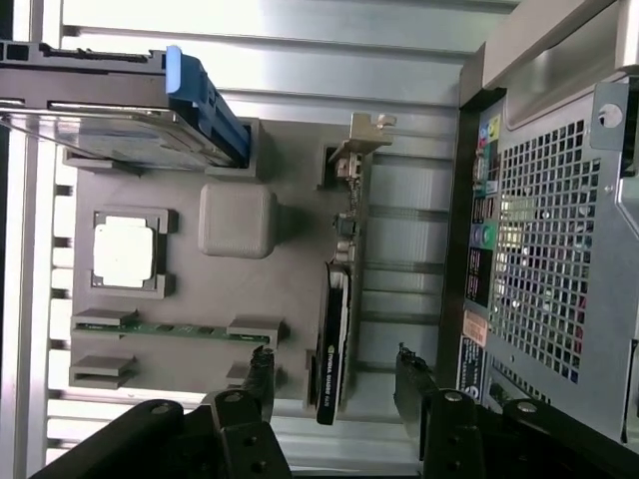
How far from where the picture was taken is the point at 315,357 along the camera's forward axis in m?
0.281

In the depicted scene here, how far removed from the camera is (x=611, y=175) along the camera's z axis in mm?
146

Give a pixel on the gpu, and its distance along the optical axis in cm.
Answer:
(333, 329), 21.9 cm

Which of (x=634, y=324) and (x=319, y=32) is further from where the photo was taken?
(x=319, y=32)

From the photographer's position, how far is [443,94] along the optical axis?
292 mm

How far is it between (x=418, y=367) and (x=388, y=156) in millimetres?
194

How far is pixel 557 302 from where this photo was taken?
17.5cm

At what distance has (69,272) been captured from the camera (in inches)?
11.82

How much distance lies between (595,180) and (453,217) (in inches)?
4.83

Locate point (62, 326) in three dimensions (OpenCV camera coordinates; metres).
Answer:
(-0.199, 0.064, 0.302)

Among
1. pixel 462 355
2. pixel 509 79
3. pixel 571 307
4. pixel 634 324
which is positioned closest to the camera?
pixel 634 324

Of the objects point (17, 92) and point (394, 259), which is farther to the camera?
point (394, 259)

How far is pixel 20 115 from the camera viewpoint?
15.3 centimetres

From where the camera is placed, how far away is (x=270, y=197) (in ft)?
0.506

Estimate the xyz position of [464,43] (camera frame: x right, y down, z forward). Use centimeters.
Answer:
(10.9, -15.0, 29.0)

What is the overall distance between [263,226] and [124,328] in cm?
17.8

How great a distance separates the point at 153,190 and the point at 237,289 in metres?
0.096

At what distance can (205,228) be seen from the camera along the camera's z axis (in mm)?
153
